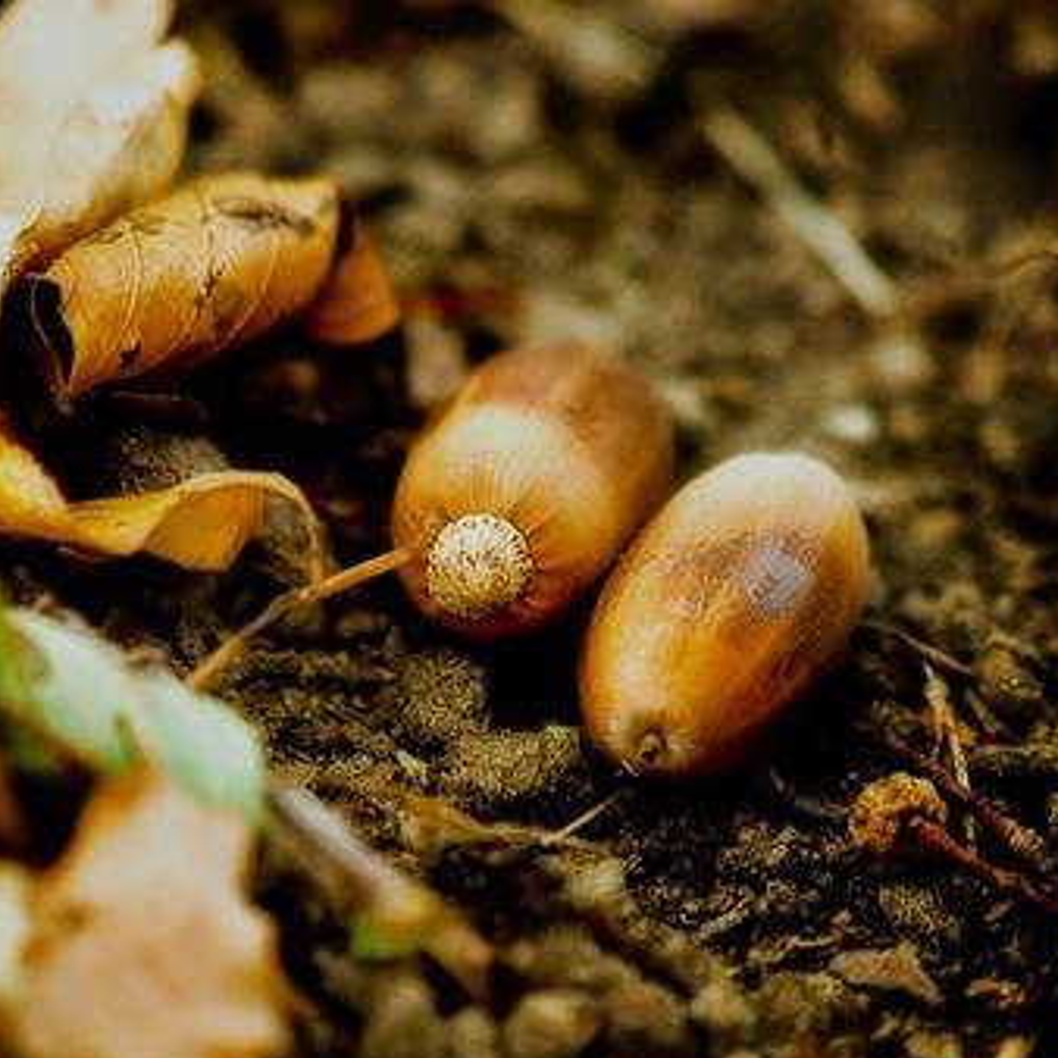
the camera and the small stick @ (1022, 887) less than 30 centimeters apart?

yes

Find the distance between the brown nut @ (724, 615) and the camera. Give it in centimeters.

17 centimeters

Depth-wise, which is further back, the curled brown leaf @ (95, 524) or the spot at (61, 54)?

the spot at (61, 54)

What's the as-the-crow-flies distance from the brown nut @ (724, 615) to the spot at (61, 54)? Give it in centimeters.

7 centimeters

